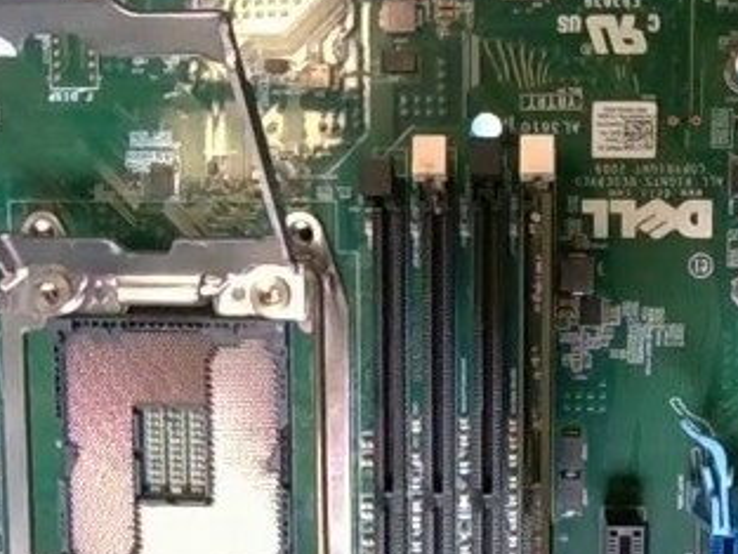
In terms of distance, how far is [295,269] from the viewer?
0.623 ft

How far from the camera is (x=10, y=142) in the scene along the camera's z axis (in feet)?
0.69

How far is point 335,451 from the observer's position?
20.0cm

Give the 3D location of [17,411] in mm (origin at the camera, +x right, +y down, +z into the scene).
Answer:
(-76, 29, 212)

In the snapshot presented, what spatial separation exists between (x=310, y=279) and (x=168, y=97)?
0.05 m

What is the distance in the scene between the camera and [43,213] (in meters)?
0.21

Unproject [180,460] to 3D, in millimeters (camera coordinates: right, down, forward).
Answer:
(-40, 40, 206)

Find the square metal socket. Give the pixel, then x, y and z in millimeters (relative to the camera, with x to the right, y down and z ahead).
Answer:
(180, 456), at (-40, 39, 205)

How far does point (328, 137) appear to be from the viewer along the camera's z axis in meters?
0.20

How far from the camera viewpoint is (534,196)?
0.18 metres

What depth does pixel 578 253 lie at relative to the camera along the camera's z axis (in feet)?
0.62

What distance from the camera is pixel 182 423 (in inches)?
8.06

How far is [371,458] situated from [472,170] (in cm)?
6.6

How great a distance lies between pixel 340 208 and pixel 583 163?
0.169ft

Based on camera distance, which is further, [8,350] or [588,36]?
[8,350]

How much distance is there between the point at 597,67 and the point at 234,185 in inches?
3.13

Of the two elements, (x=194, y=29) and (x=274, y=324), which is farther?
(x=274, y=324)

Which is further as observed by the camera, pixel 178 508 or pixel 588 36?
pixel 178 508
